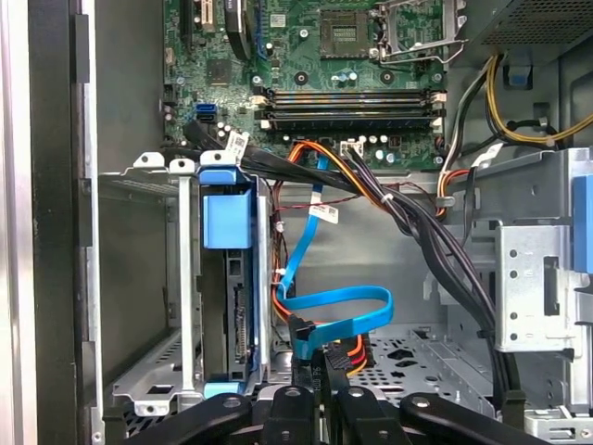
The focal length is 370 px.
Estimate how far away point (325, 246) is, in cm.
33.9
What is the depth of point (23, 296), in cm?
16.3
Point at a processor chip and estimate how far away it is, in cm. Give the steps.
Location: (345, 28)
Edge pixels: (321, 34), (368, 34)
Apparent size = 368 − 321 = 47 px
Actual size ≈ 4.1 cm
Depth = focal length × actual size / apparent size = 370 × 4.1 / 47 = 32.3 cm
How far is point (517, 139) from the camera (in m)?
0.282
